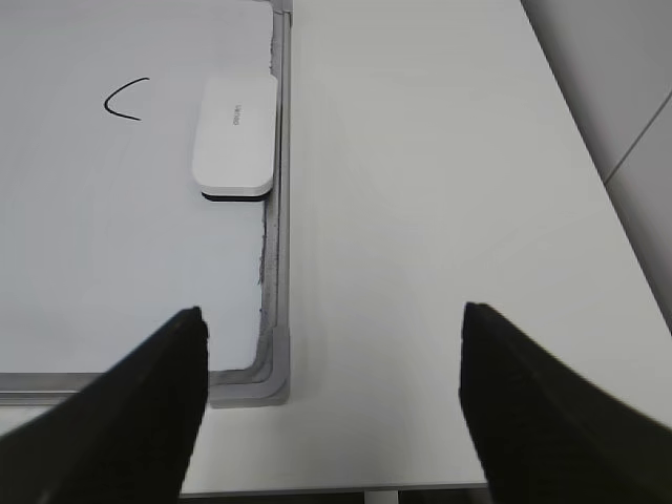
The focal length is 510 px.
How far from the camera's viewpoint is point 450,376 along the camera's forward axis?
1.113 ft

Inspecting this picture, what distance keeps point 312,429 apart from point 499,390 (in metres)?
0.242

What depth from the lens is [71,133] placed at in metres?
0.438

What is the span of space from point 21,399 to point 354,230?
243 mm

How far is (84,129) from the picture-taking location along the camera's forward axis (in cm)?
44.1

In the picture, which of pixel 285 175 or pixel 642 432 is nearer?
pixel 642 432

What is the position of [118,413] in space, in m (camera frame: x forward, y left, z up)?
(0.077, 0.033, -0.027)

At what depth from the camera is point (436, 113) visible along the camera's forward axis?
19.11 inches

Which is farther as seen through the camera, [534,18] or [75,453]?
[534,18]

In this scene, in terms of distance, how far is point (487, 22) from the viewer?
1.887 ft

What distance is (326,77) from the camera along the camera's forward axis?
0.506 metres

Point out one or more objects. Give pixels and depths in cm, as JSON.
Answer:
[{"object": "white table", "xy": [442, 189], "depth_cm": 43.3}]

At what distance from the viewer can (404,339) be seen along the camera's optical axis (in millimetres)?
352

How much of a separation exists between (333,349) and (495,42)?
1.283ft

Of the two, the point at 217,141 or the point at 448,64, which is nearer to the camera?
the point at 217,141

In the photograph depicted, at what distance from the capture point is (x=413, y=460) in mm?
308

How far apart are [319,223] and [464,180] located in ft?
0.436

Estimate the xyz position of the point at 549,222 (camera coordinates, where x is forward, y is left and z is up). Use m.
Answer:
(0.419, -0.171, 0.009)
